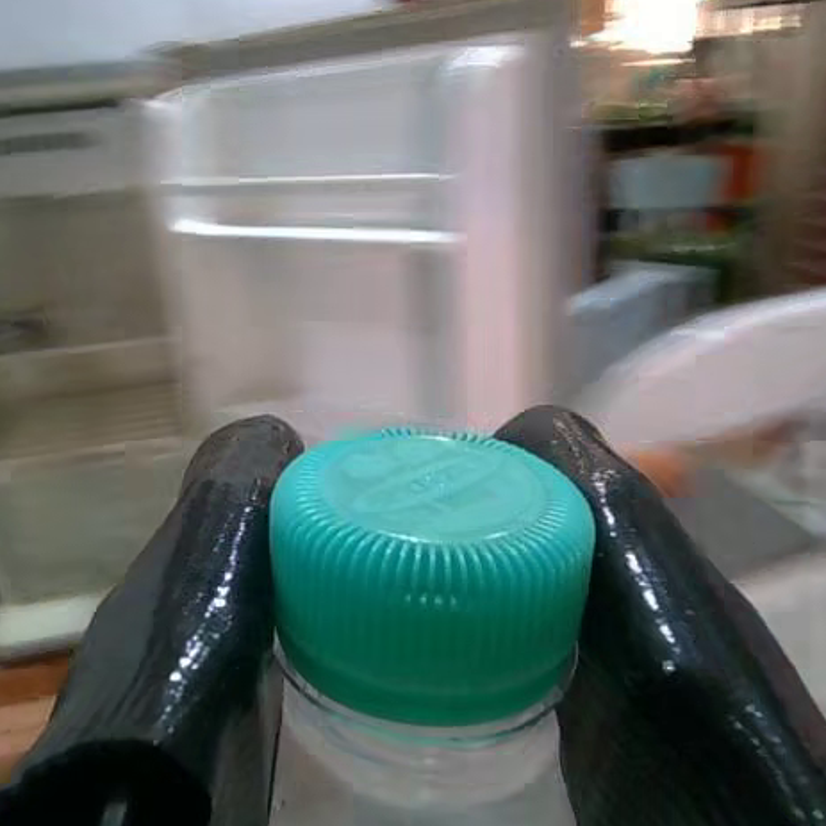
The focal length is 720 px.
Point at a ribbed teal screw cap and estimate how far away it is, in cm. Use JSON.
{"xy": [430, 550], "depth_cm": 6.1}
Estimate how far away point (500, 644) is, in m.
0.062
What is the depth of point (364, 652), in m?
0.063
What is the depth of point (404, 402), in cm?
67.6
